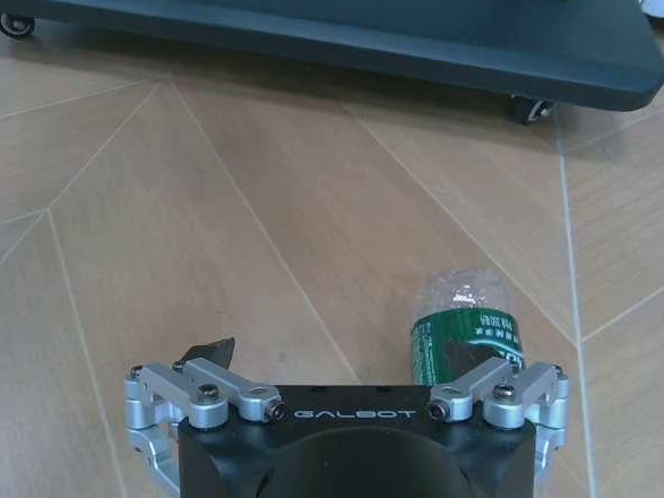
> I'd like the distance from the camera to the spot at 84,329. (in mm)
Depth: 285 millimetres.
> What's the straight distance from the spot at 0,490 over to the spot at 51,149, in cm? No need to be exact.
Close to 28 centimetres.
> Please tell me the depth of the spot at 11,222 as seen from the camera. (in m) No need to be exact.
0.33 metres or so.
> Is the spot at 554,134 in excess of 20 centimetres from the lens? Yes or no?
yes
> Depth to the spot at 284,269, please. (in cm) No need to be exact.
Depth: 32 centimetres.
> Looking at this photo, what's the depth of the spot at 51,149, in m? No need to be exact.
Looks like 0.38 metres.
